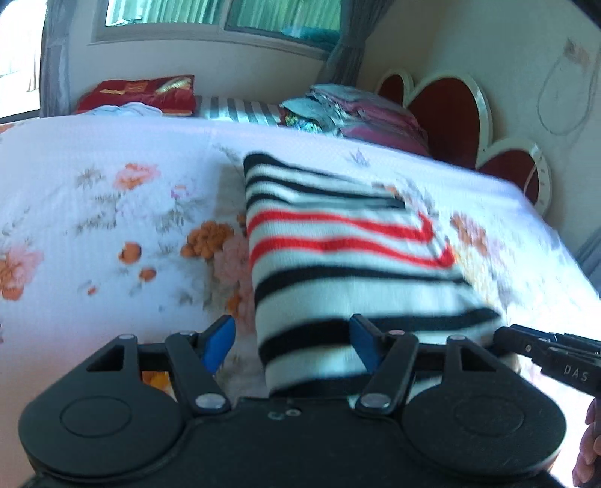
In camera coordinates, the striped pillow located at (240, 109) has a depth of 140.3 centimetres.
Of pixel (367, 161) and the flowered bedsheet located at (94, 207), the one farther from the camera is pixel (367, 161).
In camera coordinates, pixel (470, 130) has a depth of 101.7 centimetres.
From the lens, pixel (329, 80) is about 155.9 centimetres away.
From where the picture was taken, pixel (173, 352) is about 8.2 centimetres away.
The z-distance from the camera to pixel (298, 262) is 18.8 centimetres.
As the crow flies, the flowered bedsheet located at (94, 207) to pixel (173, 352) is 24.1 centimetres.
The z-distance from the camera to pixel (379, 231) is 24.7 centimetres.
